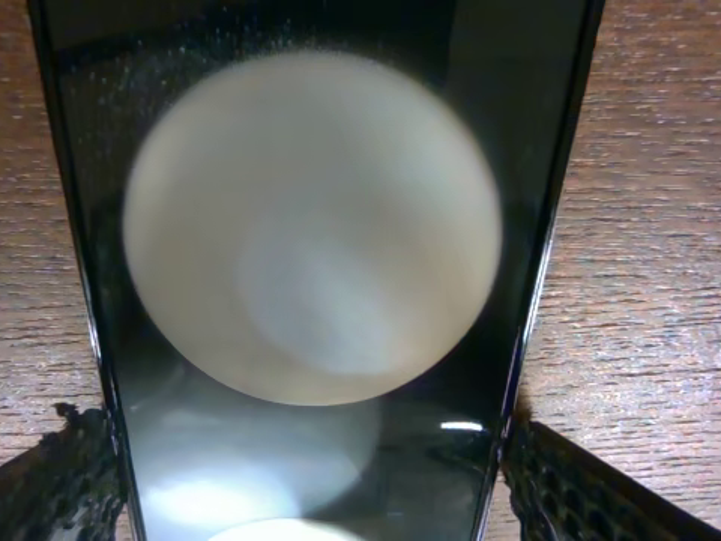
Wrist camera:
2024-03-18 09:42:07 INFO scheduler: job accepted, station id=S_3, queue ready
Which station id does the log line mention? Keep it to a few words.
S_3
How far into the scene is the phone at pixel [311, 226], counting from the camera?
7.4 cm
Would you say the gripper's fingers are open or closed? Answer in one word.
Open
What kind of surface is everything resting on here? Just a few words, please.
a brown wood-grain surface
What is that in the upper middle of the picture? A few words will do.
a pale, round, blurry disc shape
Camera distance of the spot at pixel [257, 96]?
6.7 cm
